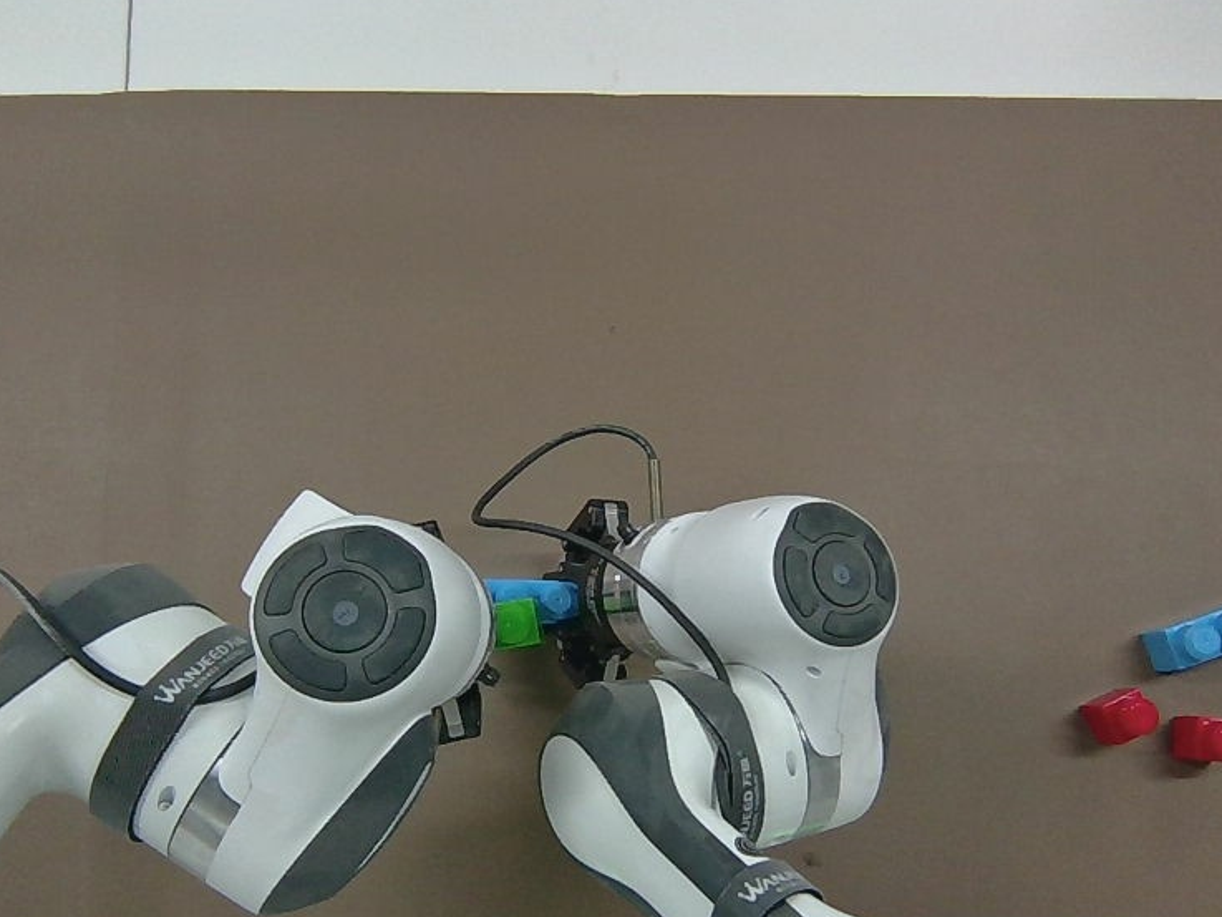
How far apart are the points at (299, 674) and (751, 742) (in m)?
0.221
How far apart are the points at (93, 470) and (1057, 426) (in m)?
0.737
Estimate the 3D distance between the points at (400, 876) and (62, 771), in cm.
40.2
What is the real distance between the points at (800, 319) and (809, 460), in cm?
11.0
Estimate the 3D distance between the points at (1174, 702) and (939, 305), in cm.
34.7
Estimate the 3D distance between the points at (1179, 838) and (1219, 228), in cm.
47.1
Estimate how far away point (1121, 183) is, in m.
0.888
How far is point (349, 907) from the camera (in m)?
0.836
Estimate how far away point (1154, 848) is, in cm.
83.8
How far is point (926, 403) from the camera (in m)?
0.875
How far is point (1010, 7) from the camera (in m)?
0.912
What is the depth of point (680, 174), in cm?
89.3
